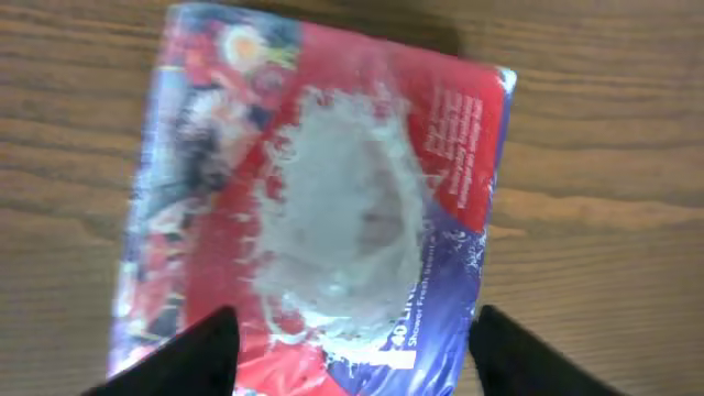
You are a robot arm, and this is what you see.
how far should the hand go to the side and up or down to be in front of the packet located at (x=329, y=209)
0.007 meters to the left and 0.021 meters up
Tell me how far into the scene the packet located at (x=329, y=209) sits, measured from the camera.
approx. 0.109 meters
